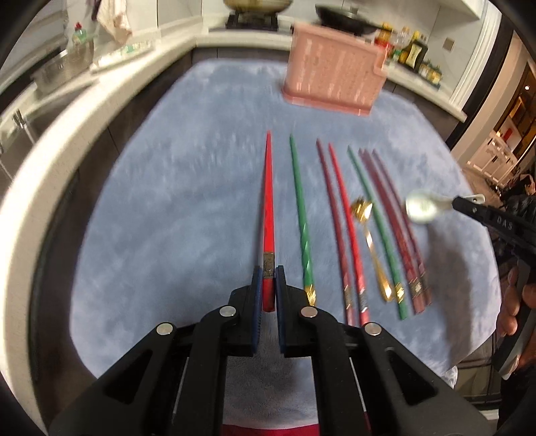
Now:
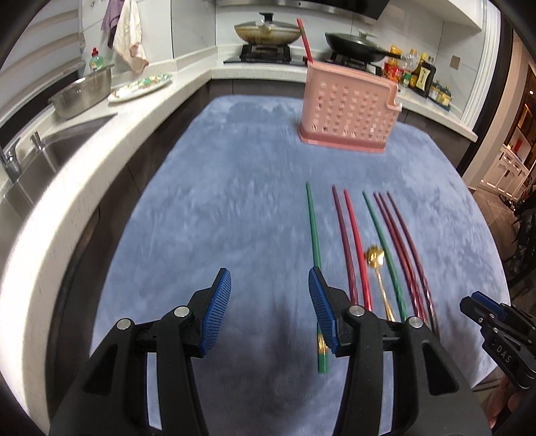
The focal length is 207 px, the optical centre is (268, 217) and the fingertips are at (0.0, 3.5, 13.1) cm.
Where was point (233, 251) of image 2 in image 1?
[213, 200]
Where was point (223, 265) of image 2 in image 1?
[203, 216]
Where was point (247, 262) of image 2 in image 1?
[227, 210]
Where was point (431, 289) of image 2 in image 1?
[421, 249]
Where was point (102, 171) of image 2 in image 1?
[81, 133]
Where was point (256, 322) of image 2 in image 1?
[238, 273]
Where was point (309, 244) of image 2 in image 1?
[292, 194]
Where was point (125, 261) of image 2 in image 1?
[103, 220]
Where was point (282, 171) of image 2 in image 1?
[265, 125]
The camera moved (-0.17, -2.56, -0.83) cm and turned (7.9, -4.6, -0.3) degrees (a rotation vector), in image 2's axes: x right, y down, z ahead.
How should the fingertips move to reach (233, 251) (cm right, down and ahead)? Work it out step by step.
In image 1: (213, 200)
Lens distortion: small
Without the rotation = (213, 200) rotated by (-7.9, 4.6, 0.3) degrees = (231, 228)
Disparity in y = 228 - 251 = -23 px
Pixels from centre = 228 - 217 = 11 px
Depth = (focal length * move down - pixels from centre * move ahead) / disparity = (207 * (-2.56) - 11 * (-0.83)) / (-23) = (-529.92 - (-9.13)) / (-23) = -520.79 / (-23) = 22.6 cm
Right of the camera = (x - centre x) * depth / focal length = (233 - 268) * 22.6 / 207 = -3.8 cm
Down from the camera = (y - centre y) * depth / focal length = (251 - 217) * 22.6 / 207 = 3.7 cm
From the fingertips = (right, down, depth) - fingertips = (-3.8, 3.7, 22.6) - (0.0, 3.5, 13.1) = (-3.8, 0.2, 9.5) cm
Would closing now pinch that exact spot? no
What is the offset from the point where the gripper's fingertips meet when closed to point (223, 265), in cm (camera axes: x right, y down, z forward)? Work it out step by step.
In image 1: (203, 216)
Lens distortion: too large to triangulate
Depth: about 21.0 cm
Right of the camera: about -4.8 cm
Down from the camera: about 5.0 cm
From the fingertips = (right, down, depth) - fingertips = (-4.8, 5.0, 21.0) - (0.0, 3.5, 13.1) = (-4.8, 1.5, 7.9) cm
Would closing now pinch that exact spot? no
